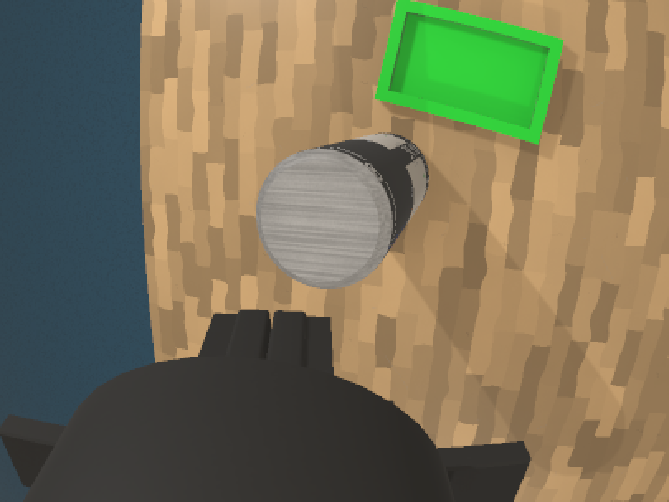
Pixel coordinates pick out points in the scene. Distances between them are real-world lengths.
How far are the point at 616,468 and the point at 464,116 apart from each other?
11.10 inches

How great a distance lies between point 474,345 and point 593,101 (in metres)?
0.171

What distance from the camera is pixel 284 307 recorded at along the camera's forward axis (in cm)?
34.6

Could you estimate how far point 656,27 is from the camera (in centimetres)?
22.5

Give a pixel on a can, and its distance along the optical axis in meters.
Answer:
(341,207), 0.172 meters

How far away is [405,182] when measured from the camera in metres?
0.207

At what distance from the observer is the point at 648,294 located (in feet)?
0.883

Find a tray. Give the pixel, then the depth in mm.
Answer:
(469, 68), 264 mm

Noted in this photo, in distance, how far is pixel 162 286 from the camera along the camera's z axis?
1.229ft

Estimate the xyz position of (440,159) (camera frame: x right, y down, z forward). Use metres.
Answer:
(0.064, -0.054, 0.287)

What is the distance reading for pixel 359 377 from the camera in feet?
1.129

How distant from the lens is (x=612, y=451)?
0.303 metres

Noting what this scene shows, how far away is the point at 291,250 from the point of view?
0.182 m

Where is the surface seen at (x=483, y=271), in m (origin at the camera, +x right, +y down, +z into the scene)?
(0.093, 0.014, 0.298)
